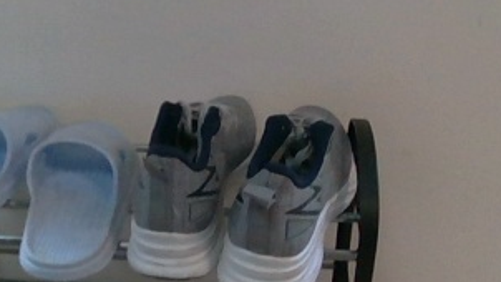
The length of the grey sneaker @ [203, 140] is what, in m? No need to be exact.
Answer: Around 0.15 metres
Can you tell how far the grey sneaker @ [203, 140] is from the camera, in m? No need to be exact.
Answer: Around 0.51 metres
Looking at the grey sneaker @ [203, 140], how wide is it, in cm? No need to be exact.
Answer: Around 7 centimetres
